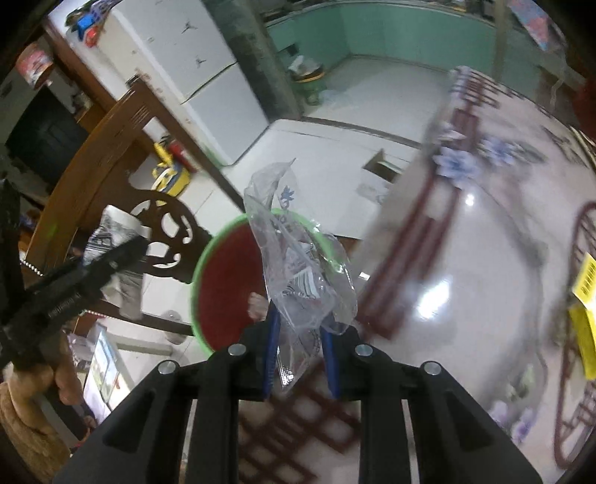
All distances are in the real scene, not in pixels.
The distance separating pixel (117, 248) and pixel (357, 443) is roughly 245 millimetres.
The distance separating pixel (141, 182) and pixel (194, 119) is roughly 1181 millimetres.
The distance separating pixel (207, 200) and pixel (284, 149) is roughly 612 millimetres.
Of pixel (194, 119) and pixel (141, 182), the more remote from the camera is pixel (141, 182).
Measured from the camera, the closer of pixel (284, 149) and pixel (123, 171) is pixel (123, 171).
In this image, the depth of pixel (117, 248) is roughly 131 millimetres.
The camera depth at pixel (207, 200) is 1424 millimetres.
